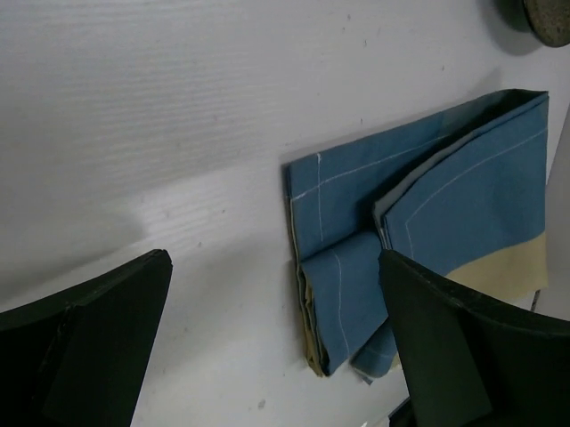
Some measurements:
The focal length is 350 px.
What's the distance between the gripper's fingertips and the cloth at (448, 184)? 0.175 meters.
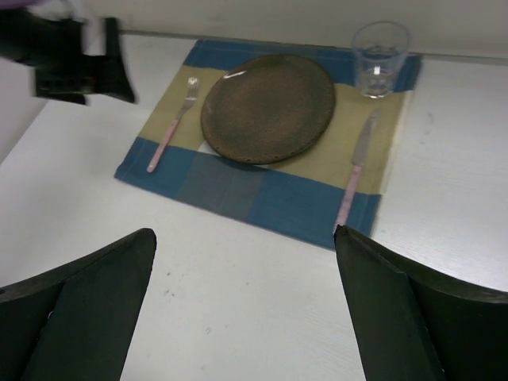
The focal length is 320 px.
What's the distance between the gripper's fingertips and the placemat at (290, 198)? 0.340 meters.
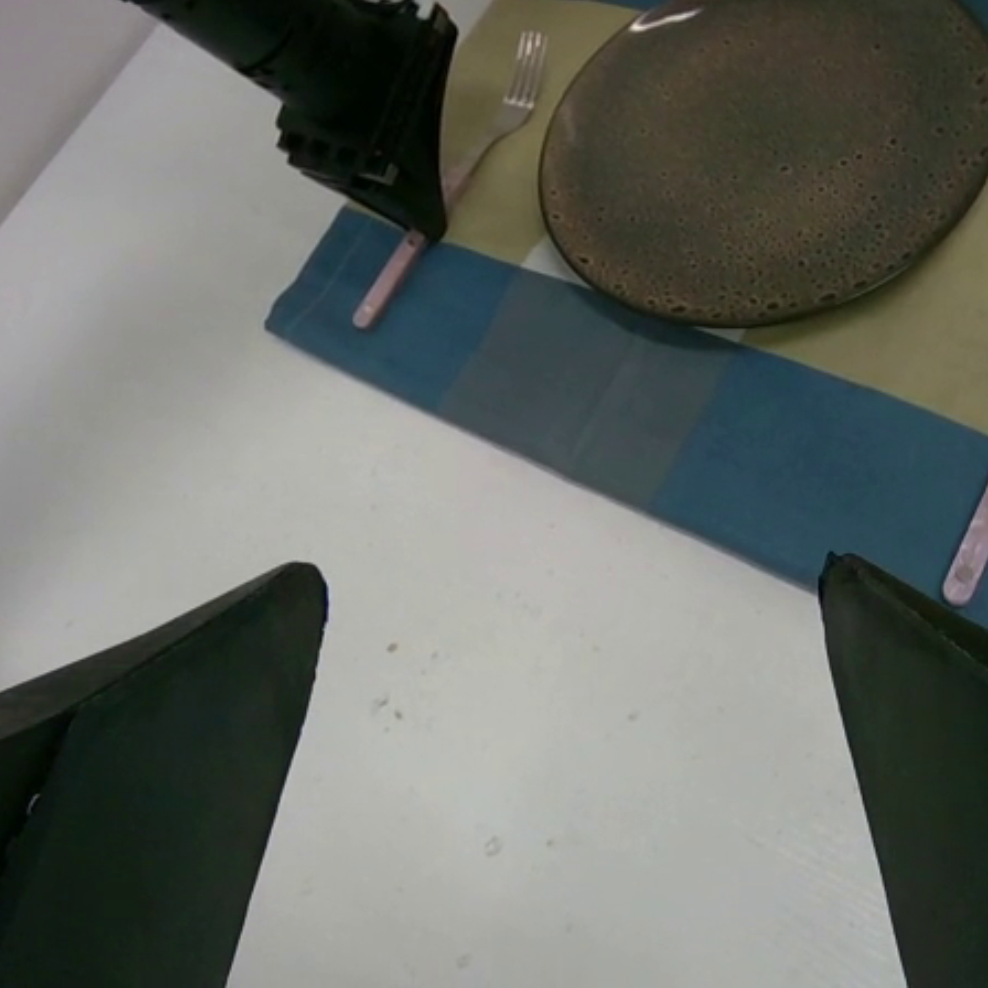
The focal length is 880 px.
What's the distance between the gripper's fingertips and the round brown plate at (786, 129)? 0.386 meters.
